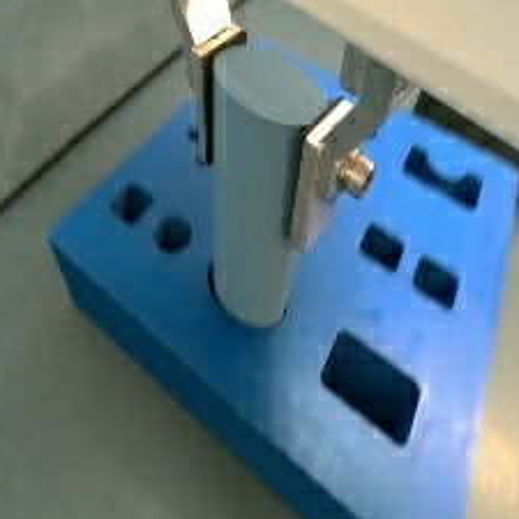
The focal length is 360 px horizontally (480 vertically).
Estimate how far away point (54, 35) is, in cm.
31.4
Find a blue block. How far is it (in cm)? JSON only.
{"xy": [333, 430], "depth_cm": 16.3}
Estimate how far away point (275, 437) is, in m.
0.161
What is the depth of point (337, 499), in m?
0.149
